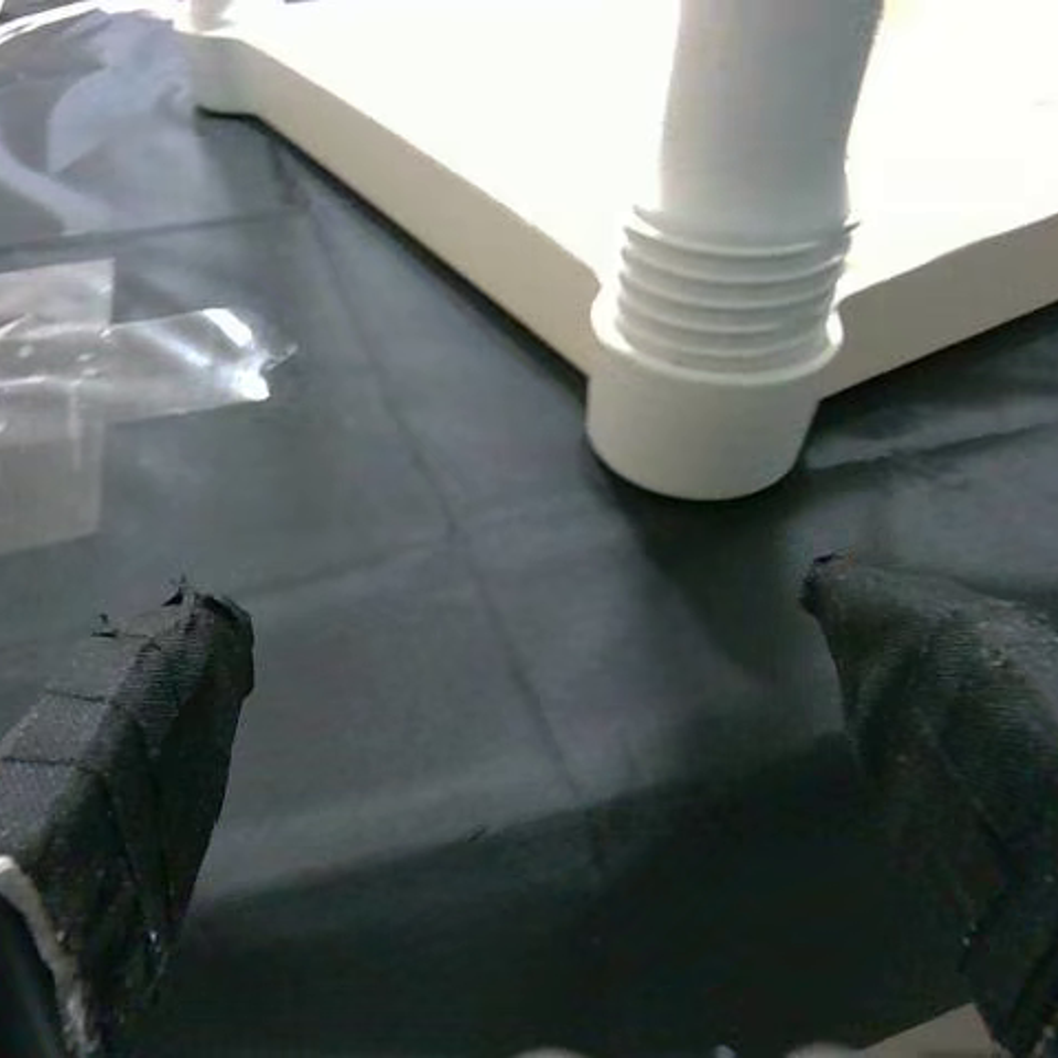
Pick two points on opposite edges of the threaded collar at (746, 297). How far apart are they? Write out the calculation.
True size: about 4.7 cm
Opposite edges: (609, 285), (831, 305)
Size in pixels = sqrt((831 - 609)^2 + (305 - 285)^2) = 223 px
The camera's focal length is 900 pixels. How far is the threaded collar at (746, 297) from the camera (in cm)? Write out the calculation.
Distance = focal length * true size / size in pixels = 900 * 4.7 / 223 = 19.0 cm
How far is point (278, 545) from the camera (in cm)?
20.0
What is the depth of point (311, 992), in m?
0.144
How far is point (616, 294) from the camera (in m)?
0.206
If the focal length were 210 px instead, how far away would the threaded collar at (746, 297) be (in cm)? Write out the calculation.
Distance = focal length * true size / size in pixels = 210 * 4.7 / 223 = 4.4 cm
